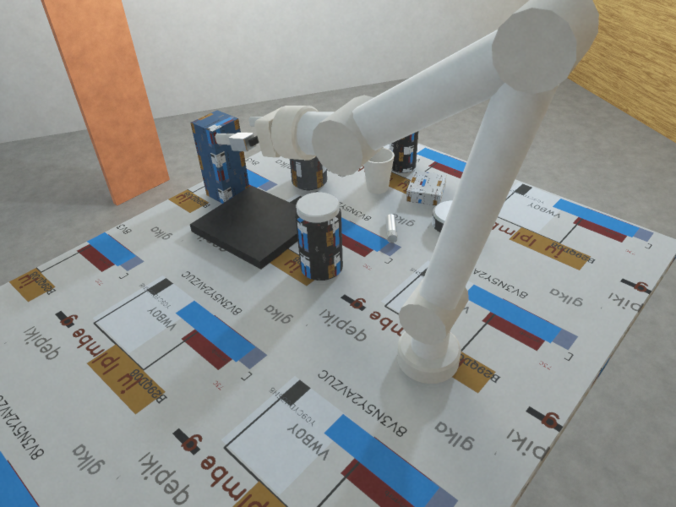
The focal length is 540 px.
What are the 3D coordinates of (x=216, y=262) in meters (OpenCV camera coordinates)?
(-0.238, 0.017, 1.061)

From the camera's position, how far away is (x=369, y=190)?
1.231m

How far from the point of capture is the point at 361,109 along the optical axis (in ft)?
2.105

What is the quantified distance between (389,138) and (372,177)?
0.566 metres

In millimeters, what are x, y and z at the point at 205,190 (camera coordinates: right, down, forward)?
(-301, -143, 1233)

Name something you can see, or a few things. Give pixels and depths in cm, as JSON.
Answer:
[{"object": "box", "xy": [426, 188], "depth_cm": 118.8}, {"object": "cup", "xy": [378, 171], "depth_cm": 118.1}, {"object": "jar", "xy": [319, 236], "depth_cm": 93.6}]

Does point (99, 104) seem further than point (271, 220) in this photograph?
Yes

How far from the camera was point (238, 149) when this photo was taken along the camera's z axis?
2.437ft

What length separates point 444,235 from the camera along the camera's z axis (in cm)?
67.1

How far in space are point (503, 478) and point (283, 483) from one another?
288 mm

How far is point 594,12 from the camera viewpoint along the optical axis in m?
0.493

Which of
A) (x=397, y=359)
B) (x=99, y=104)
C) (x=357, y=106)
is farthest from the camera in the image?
(x=99, y=104)

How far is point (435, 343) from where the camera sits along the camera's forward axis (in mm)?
766

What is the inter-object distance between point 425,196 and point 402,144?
5.74 inches

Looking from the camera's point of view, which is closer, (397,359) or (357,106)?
(357,106)

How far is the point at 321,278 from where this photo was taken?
1000 mm

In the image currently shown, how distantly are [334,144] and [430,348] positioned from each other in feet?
1.116

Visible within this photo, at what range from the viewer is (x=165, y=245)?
1.107 meters
